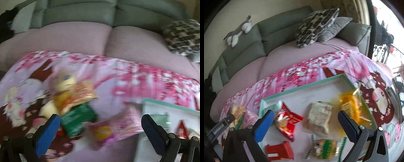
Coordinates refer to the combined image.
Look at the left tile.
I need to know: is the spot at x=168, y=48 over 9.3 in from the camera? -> yes
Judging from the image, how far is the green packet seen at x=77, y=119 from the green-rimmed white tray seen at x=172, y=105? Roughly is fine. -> 9 in
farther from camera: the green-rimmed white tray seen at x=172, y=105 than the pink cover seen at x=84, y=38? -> no
